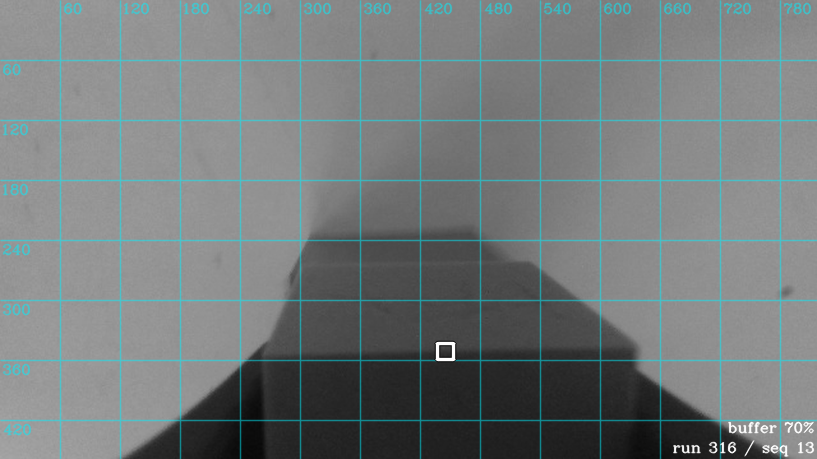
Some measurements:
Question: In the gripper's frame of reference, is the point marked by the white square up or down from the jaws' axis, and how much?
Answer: Up by 2.4 cm

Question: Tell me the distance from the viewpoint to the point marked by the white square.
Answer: 8.5 cm

